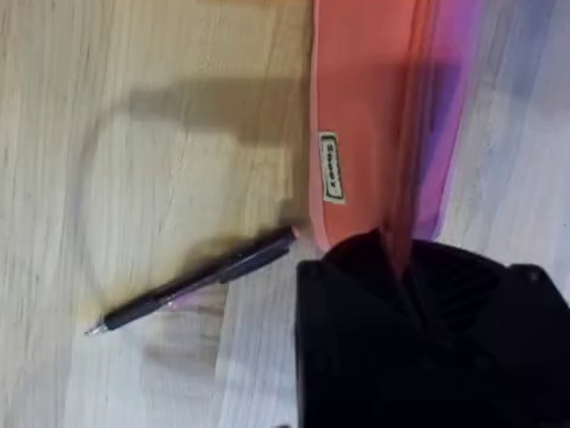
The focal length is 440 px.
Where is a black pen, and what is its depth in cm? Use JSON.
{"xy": [265, 248], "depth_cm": 26.5}
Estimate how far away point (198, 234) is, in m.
0.271
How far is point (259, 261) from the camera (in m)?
0.267
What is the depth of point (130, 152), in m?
0.264
